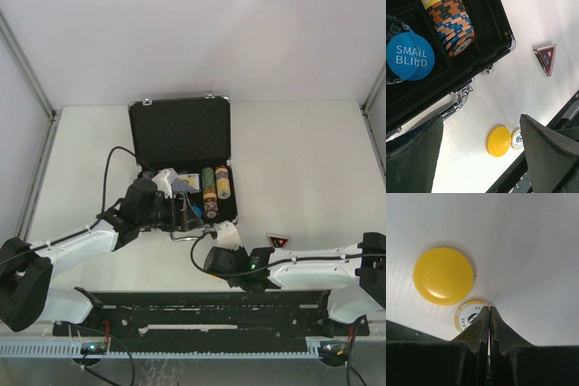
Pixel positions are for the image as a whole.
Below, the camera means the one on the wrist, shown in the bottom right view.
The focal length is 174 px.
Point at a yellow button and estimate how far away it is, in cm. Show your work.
Position in the image: (443, 275)
Edges: (424, 253), (462, 299)
Size in pixels = sqrt((462 - 424)**2 + (299 - 253)**2) = 60 px
True size ~ 4.9 cm
Depth = focal length * true size / size in pixels = 174 * 4.9 / 60 = 14.2 cm
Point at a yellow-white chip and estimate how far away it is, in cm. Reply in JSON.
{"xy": [468, 315], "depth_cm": 16.1}
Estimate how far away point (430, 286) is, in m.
0.147
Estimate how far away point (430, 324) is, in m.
0.161
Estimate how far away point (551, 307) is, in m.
0.167
